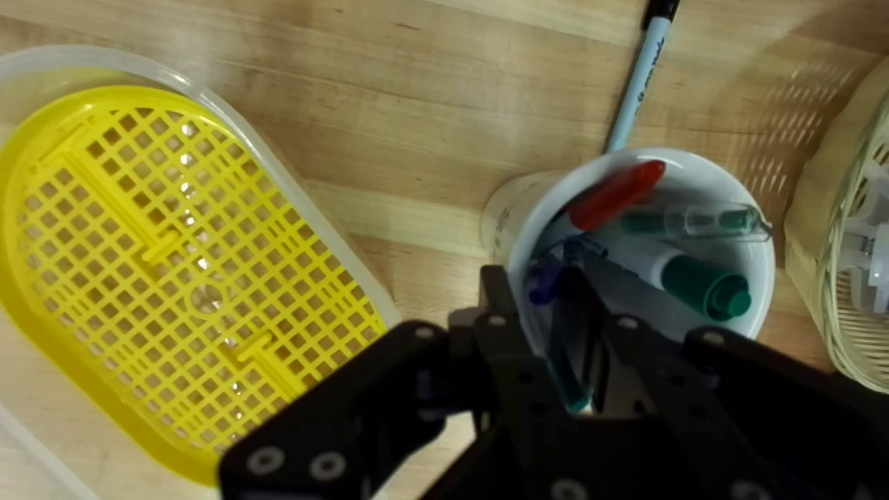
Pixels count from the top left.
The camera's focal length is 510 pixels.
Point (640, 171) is 133 mm above the work surface.
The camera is 291 mm above the work surface.
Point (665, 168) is 132 mm above the work surface.
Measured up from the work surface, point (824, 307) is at 66 mm.
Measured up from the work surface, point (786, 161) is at 0 mm.
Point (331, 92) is 0 mm above the work surface.
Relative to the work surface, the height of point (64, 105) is 21 mm.
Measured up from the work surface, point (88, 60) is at 66 mm.
